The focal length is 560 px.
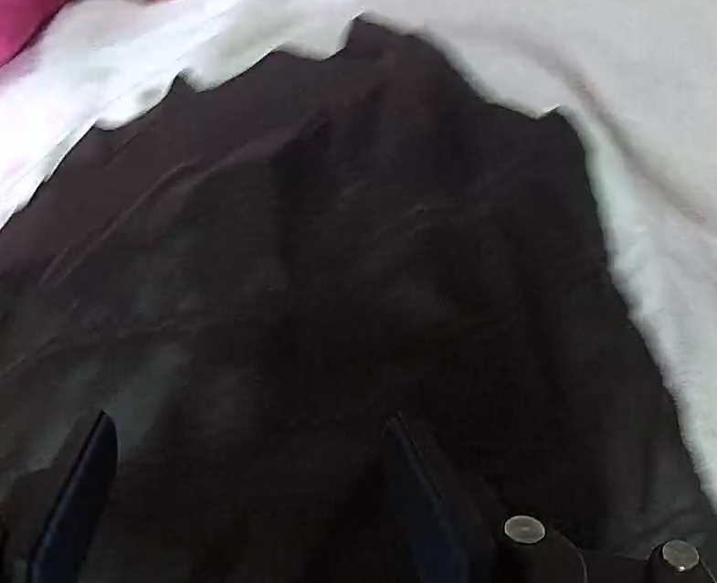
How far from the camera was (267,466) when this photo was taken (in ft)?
0.524

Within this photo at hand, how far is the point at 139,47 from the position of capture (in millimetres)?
532

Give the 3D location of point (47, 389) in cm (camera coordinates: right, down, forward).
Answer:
(-12.1, 4.1, 19.6)

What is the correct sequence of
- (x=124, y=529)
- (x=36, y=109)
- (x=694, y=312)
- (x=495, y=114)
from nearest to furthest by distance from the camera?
(x=124, y=529) → (x=694, y=312) → (x=495, y=114) → (x=36, y=109)

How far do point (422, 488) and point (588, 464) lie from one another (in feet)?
0.241

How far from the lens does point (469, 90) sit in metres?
0.232

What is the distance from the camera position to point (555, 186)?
0.197 meters

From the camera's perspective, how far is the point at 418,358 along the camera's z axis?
165 mm

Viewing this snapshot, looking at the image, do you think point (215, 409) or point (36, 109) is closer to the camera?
point (215, 409)

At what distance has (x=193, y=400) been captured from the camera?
176mm

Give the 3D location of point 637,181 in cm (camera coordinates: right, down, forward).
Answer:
(12.4, -4.5, 22.1)

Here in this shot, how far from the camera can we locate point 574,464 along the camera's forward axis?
14.2 centimetres

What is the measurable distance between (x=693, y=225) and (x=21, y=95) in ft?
2.106

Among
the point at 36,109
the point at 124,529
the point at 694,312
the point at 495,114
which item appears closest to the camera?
the point at 124,529

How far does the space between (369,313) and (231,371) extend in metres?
0.048

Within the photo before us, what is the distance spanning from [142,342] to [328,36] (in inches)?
10.17

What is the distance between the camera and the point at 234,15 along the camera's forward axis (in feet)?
1.512

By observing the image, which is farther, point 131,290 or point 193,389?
point 131,290

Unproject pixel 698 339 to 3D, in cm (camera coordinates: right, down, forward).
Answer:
(12.7, 1.8, 18.0)

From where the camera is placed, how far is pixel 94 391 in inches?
7.38

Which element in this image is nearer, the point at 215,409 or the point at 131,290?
the point at 215,409

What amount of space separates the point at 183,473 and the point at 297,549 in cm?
4.5

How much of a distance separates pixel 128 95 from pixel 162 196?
0.308 metres
